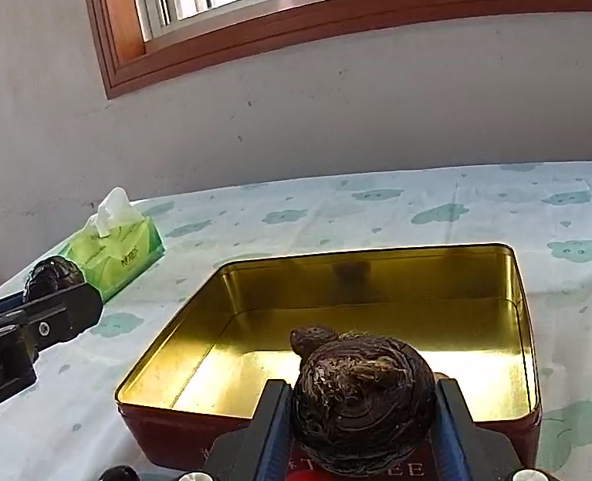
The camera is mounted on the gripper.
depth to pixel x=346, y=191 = 66 cm
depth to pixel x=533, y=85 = 65 cm
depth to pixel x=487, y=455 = 8 cm
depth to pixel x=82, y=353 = 42 cm
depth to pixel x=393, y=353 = 11 cm
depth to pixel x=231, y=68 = 86 cm
